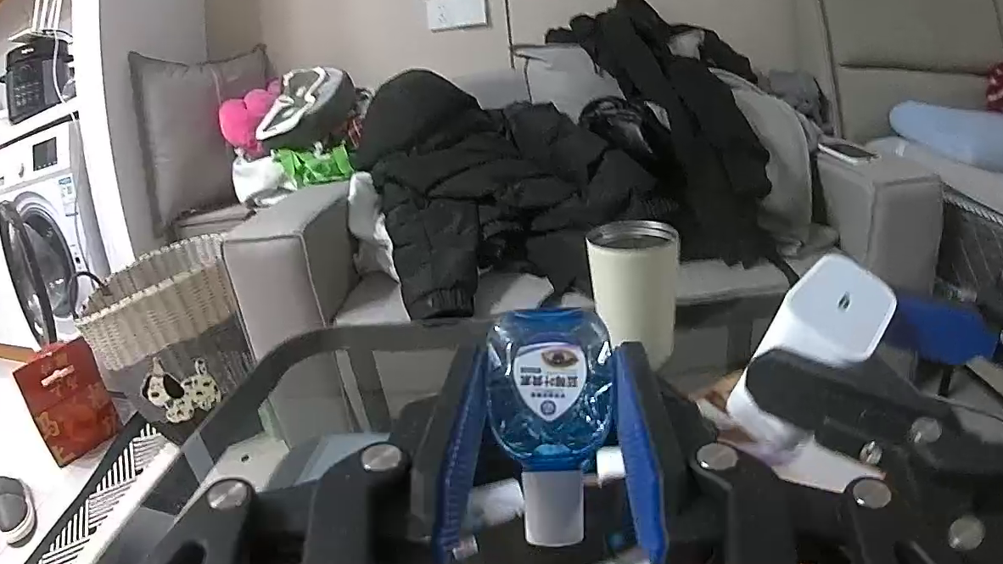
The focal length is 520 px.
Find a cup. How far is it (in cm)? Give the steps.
Pixel: (631, 258)
Endpoints: (594, 294), (675, 294)
Apparent span = 675 - 594 = 81 px
True span ≈ 7.3 cm
Distance = focal length × true span / apparent span = 520 × 7.3 / 81 = 46.9 cm
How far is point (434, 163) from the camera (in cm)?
108.7
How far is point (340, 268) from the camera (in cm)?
94.2
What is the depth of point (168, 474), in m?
0.335
